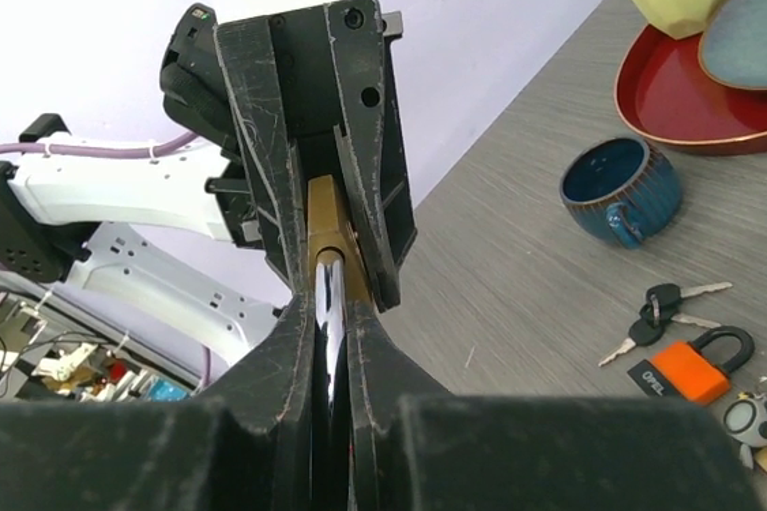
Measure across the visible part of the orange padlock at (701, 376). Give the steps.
Actual span ≈ 3.9 cm
Endpoints: (682, 342), (714, 399)
Span in the image = √((714 - 682)² + (399 - 342)²) = 65 px
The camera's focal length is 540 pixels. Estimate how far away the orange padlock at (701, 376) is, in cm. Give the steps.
Distance from the camera = focal length · actual span / span in the image = 540 · 3.9 / 65 = 32.4 cm
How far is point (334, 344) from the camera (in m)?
0.118
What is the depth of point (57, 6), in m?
0.678
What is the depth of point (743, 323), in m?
0.349
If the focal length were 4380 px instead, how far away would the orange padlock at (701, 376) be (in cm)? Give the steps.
Distance from the camera = focal length · actual span / span in the image = 4380 · 3.9 / 65 = 262.8 cm
